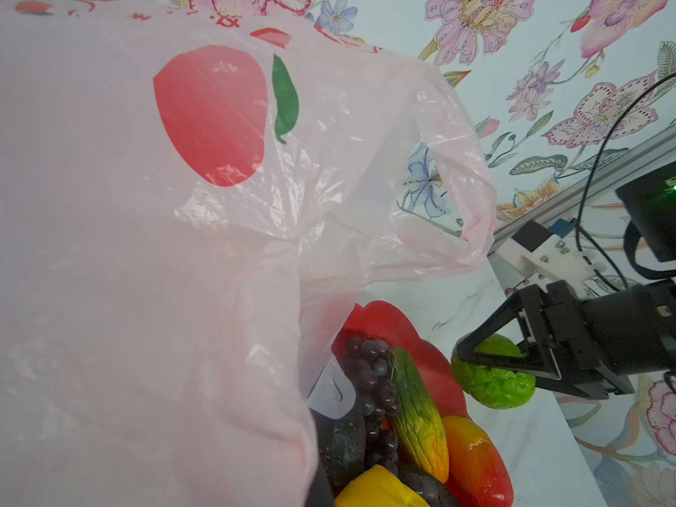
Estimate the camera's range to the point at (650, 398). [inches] 25.4 in
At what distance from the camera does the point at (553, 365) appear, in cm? 27.5 cm
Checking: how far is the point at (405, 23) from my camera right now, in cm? 43.9 cm
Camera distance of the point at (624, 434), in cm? 65.8 cm
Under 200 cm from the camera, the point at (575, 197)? yes
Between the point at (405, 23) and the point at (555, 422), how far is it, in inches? 25.6 in
